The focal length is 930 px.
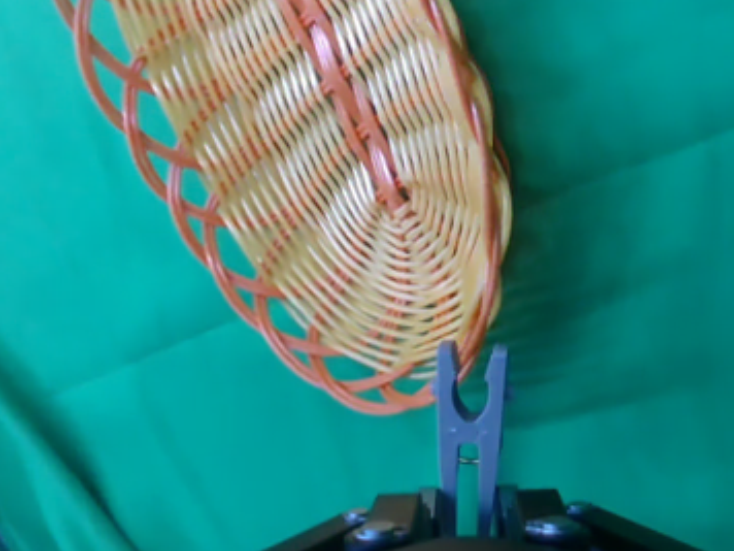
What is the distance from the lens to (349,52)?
11.78 inches

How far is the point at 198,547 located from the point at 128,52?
277mm

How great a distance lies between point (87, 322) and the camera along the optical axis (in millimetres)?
490

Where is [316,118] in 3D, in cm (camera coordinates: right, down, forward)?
(-1.7, -5.4, 32.3)

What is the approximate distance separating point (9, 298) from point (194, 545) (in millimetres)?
166

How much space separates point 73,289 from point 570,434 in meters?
0.276

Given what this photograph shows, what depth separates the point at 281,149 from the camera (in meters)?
0.338

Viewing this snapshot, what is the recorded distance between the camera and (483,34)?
0.897 ft

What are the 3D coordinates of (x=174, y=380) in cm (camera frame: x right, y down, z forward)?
(-9.1, 5.0, 46.3)

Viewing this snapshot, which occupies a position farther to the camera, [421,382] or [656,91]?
[421,382]

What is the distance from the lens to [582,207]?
276 mm

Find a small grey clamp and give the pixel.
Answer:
[471,428]

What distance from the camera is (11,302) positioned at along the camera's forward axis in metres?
0.531

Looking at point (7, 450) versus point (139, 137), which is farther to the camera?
point (7, 450)

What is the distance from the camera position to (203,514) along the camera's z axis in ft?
1.638

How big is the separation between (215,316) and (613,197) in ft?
0.689

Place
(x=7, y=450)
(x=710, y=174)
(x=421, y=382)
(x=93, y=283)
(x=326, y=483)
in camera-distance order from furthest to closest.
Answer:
(x=7, y=450), (x=93, y=283), (x=326, y=483), (x=421, y=382), (x=710, y=174)

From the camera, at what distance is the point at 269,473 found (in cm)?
44.5

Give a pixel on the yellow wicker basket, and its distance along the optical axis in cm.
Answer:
(302, 133), 33.0 cm
